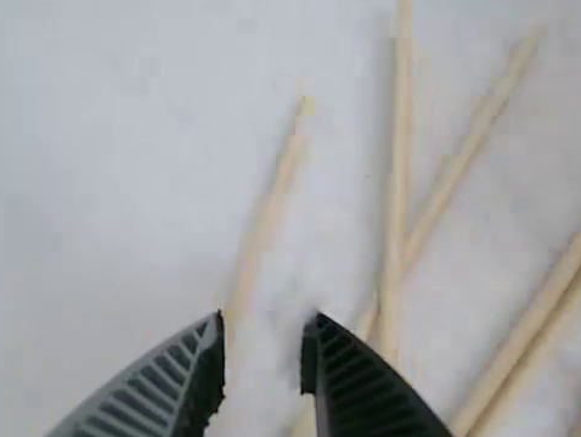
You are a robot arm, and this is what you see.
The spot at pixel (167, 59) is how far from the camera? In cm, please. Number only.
20.7
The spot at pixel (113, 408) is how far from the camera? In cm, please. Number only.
9.8
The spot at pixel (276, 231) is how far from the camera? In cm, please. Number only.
19.7
